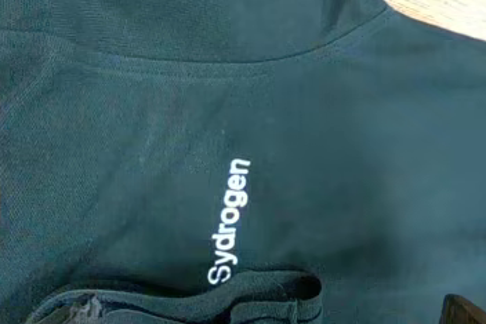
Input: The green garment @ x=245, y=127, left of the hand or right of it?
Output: left
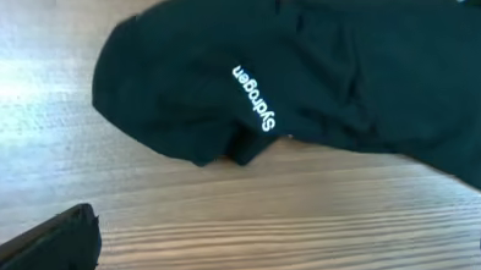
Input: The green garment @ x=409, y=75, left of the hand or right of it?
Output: right
